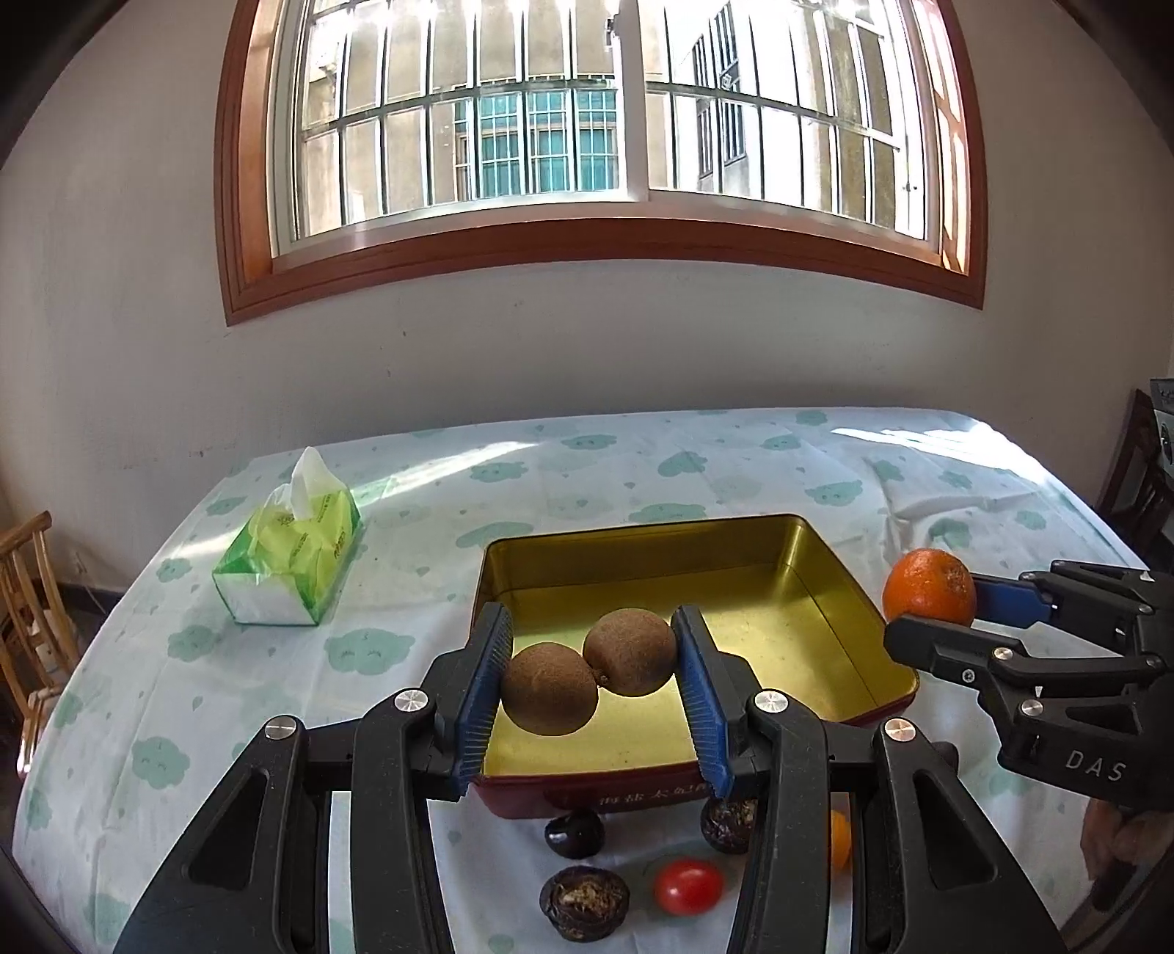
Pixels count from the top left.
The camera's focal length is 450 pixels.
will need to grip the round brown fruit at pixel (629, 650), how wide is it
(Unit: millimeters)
I'd put it at 23 millimeters.
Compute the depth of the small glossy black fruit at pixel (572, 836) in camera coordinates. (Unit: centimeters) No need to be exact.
16 centimeters.
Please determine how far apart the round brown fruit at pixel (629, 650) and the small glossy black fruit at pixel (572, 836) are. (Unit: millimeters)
Somewhere around 130 millimeters.
